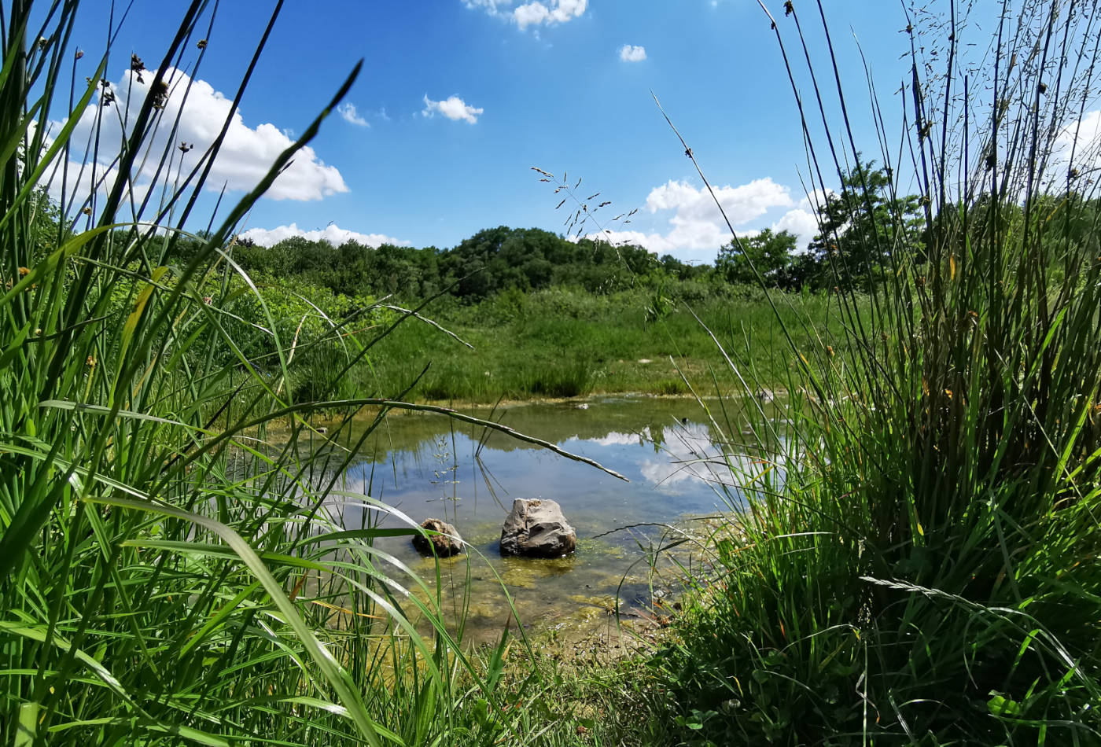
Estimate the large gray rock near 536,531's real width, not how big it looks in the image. 35.0 cm
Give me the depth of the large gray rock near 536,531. 371.3 cm
